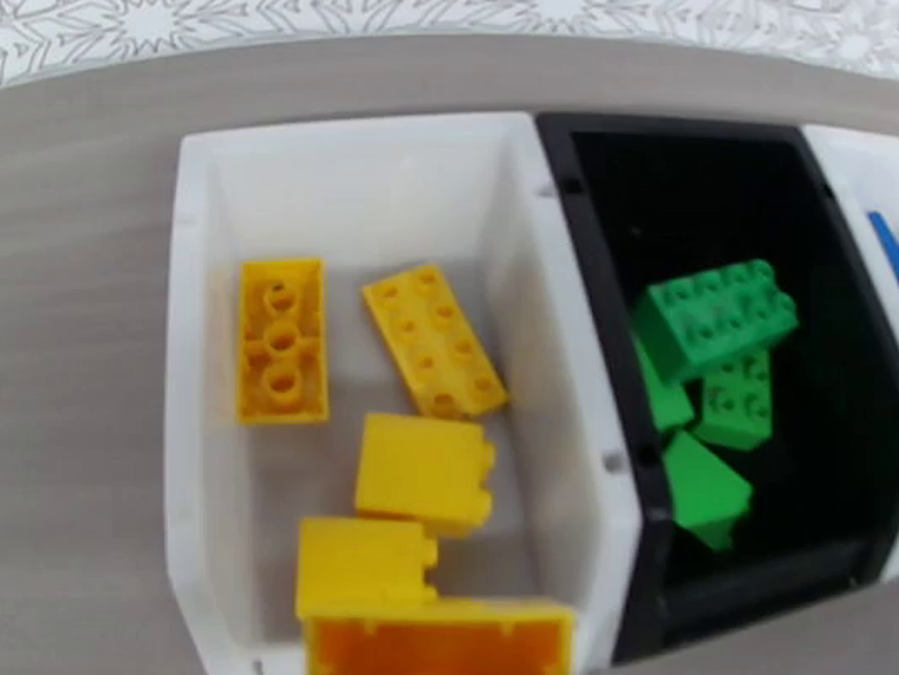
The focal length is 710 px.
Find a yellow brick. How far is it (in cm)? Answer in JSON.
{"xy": [443, 365], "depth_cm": 26.0}
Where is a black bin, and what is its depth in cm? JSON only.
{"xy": [668, 198], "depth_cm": 26.8}
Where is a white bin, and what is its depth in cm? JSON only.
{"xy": [369, 195], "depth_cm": 24.5}
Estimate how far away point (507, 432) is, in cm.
26.3
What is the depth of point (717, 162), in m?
0.247
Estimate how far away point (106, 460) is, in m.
0.248
